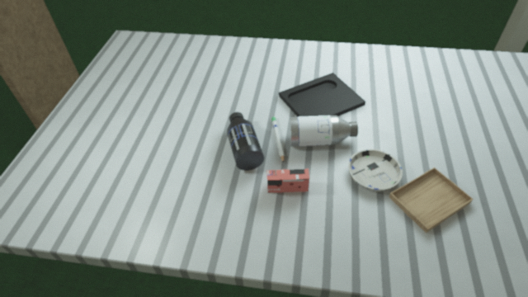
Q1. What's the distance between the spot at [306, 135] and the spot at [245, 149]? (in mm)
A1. 121 mm

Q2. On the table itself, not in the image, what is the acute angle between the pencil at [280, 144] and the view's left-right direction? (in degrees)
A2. 82°

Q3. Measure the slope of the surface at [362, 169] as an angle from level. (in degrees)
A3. 0°

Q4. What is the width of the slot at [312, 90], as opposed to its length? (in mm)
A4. 37 mm

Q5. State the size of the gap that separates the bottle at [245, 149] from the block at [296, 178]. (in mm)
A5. 38 mm

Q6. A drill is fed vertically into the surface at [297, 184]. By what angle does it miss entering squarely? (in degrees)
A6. 90°

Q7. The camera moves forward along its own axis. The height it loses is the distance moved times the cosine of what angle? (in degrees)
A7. 43°

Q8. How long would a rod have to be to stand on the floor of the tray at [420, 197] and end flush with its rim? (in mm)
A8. 10 mm

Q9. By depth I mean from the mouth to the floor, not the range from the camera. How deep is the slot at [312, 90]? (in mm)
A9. 9 mm

